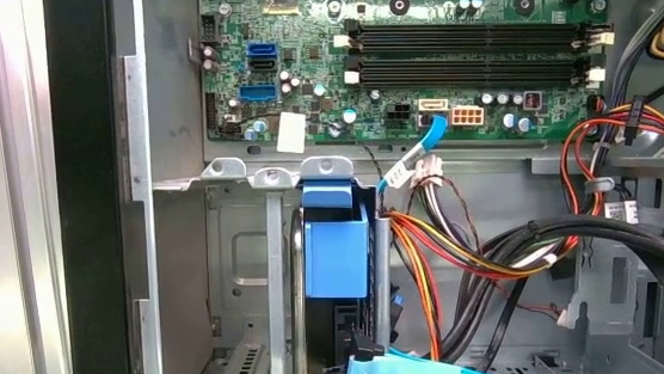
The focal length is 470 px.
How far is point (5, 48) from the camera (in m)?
0.32
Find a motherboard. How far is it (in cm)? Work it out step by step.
Pixel: (366, 32)
Edge pixels: (201, 36), (612, 36)
Size in pixels = 612 - 201 = 411 px
Actual size: about 24.3 cm
Distance = focal length * actual size / size in pixels = 470 * 24.3 / 411 = 27.8 cm
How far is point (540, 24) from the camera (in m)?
0.29
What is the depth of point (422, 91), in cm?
29.4
